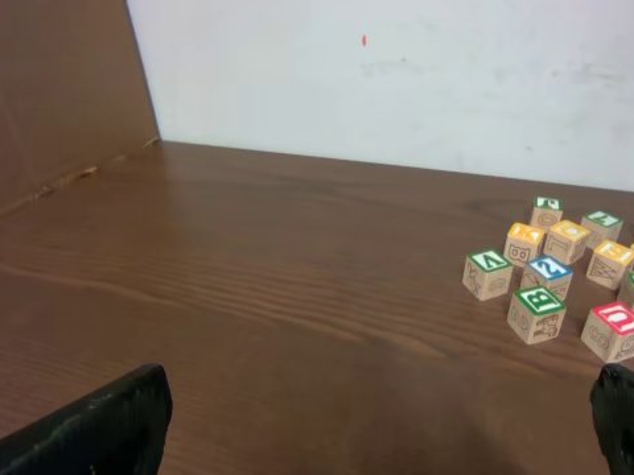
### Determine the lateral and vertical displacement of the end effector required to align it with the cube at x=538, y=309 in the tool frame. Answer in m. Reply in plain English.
The sideways and vertical offset from the gripper's axis to the cube at x=538, y=309 is 0.119 metres to the right and 0.116 metres down.

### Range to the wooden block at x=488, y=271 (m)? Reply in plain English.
Looking through the camera, the wooden block at x=488, y=271 is about 0.359 metres away.

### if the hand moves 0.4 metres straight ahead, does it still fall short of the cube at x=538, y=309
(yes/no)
no

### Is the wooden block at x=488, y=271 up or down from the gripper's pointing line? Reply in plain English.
In the gripper's own frame, the vertical direction toward the wooden block at x=488, y=271 is down.

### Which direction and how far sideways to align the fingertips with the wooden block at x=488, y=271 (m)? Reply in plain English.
The side-to-side move that centers the gripper on the wooden block at x=488, y=271 is 0.091 metres to the right.

